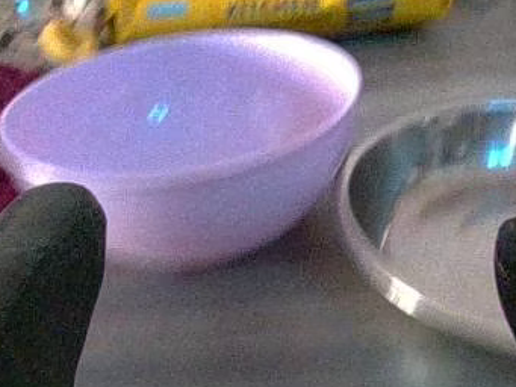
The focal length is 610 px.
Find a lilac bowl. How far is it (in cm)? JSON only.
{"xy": [177, 136], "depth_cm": 28.4}
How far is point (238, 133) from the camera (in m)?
0.280
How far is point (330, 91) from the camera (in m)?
0.255
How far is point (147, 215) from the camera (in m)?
0.192
